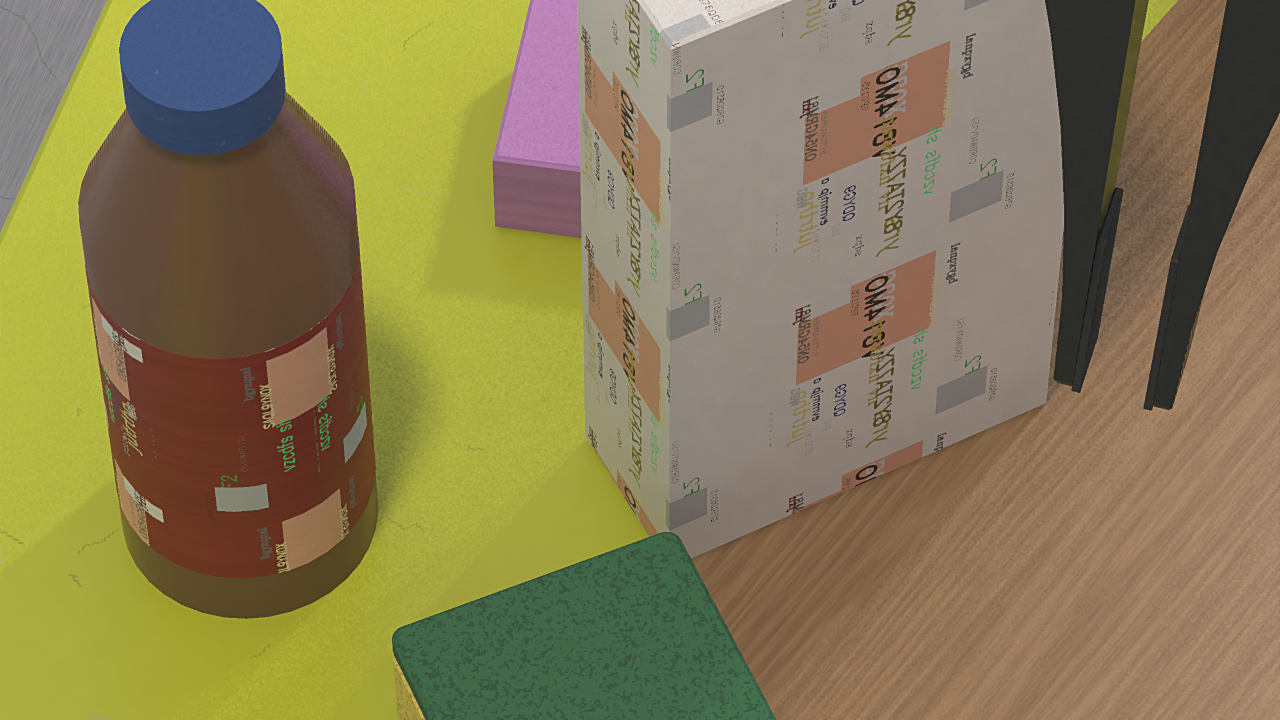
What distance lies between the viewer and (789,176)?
1031 mm

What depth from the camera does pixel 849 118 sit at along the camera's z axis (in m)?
1.026

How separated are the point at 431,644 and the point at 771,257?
0.103 meters

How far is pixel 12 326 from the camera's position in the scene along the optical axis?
1156 mm

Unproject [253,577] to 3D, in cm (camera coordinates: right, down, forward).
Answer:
(-7.8, 4.4, 110.0)

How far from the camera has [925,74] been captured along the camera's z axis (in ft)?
3.371

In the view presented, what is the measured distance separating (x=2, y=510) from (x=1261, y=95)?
464 millimetres

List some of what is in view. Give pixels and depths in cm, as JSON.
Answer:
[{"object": "bottle", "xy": [229, 319], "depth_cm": 102.9}]

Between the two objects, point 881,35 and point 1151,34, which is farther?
point 1151,34

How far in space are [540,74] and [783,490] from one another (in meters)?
0.112

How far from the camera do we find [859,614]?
111.2cm

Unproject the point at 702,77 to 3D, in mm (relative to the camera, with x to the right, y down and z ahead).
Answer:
(11, -51, 993)

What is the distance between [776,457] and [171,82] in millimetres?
170

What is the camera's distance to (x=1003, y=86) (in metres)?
1.043

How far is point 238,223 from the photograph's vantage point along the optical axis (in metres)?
1.018

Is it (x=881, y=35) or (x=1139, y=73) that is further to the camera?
(x=1139, y=73)

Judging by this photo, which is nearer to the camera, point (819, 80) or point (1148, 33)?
point (819, 80)

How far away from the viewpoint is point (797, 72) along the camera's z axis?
39.62 inches
